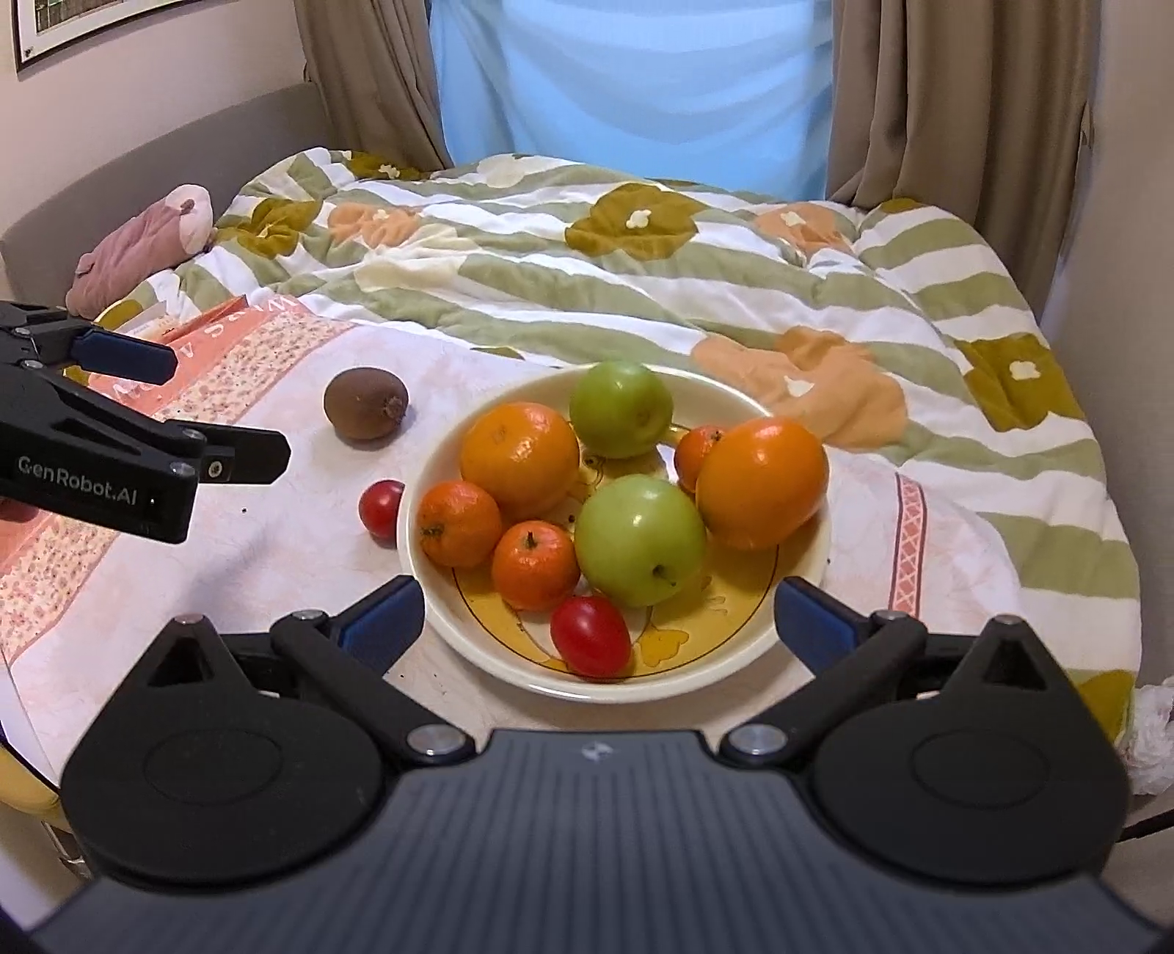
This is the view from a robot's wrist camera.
Question: which way does the brown kiwi need to move to get to the glossy red tomato @ (588, 630)? left or right?
Answer: right

Question: In the image, is the brown kiwi up or down from the glossy red tomato @ (588, 630)?
Answer: up

Question: Relative to the photo, should the brown kiwi be pushed down or up so it arrives at the cream plate @ (715, 627)?
Answer: down

Question: Which direction, right or left, would a robot push the brown kiwi to get it to the cream plate @ (715, 627)?
Answer: right

Question: Judging by depth from the camera, is the big green apple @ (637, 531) closer or farther than the brown kiwi?
Answer: closer

Question: If the glossy red tomato @ (588, 630) had to go to where the big green apple @ (637, 531) is, what would the move be in the camera's left/right, up/down and forward/back directions? I need it in inches. Use signs: + is right and up and forward.
Answer: 0.8, 1.5, 0.3

Question: The big green apple wider than 1 in? Return a boolean.
Answer: true

